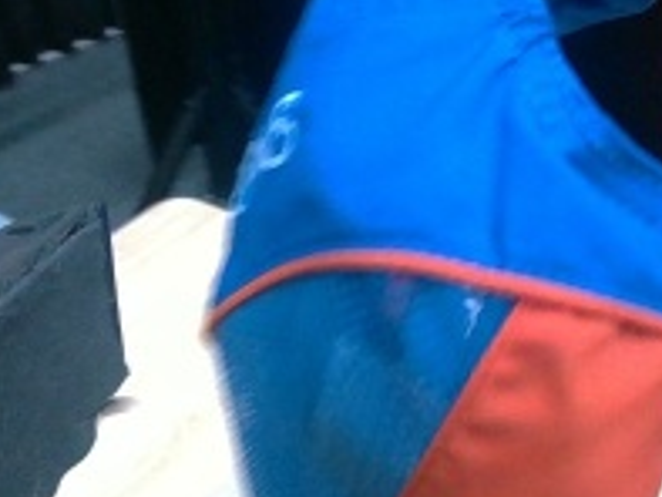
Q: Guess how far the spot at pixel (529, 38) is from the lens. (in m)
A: 0.091m, roughly.
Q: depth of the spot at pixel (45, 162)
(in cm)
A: About 194.0cm from the camera.
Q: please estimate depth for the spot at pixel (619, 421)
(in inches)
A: The spot at pixel (619, 421) sits about 3.4in away.
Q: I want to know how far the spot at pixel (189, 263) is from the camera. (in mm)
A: Close to 585mm.
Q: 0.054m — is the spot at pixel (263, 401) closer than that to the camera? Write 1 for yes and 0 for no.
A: 0
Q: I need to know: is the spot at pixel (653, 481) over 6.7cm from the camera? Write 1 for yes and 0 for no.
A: 1
